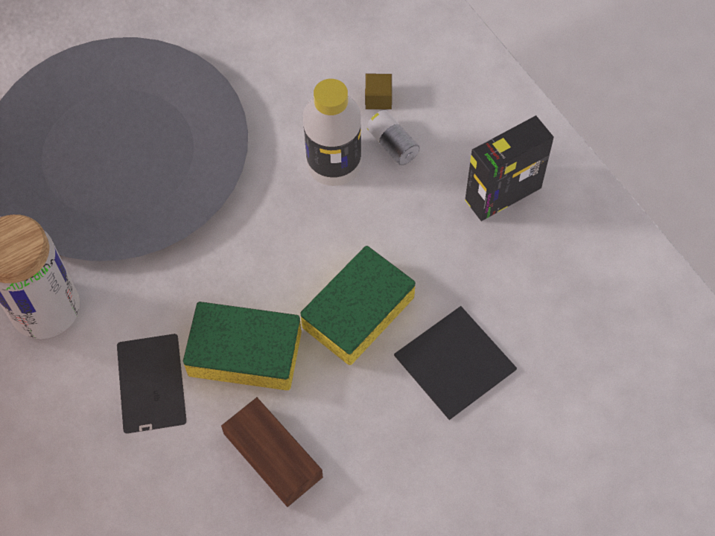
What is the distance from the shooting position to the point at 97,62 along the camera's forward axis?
1.178 meters

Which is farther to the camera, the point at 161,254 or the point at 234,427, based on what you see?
the point at 161,254

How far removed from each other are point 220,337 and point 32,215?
225 mm

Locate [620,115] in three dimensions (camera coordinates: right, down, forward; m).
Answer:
(0.443, -0.257, 2.008)

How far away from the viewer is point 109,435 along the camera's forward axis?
3.321ft

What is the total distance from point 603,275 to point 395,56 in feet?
1.011

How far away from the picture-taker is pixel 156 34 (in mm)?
1210

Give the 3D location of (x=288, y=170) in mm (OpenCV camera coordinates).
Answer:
(-65, -93, 1134)

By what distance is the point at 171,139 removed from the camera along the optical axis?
3.760ft

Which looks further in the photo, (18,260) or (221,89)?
(221,89)

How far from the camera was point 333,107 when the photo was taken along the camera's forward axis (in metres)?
1.031

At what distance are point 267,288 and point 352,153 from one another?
14.5 cm

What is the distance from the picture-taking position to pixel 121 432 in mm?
1014

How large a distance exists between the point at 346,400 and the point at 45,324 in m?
0.267

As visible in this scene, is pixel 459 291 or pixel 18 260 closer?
pixel 18 260

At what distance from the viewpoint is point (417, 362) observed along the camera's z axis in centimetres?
103.6

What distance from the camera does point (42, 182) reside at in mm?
1123
